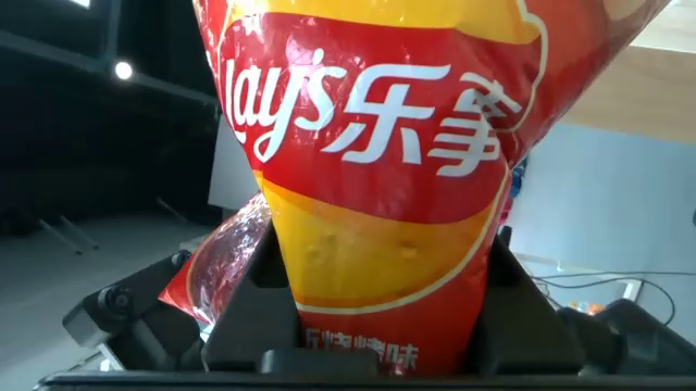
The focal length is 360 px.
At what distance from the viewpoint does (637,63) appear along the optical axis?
0.99 metres

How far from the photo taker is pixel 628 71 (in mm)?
999

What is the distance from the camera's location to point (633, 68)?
3.261 feet
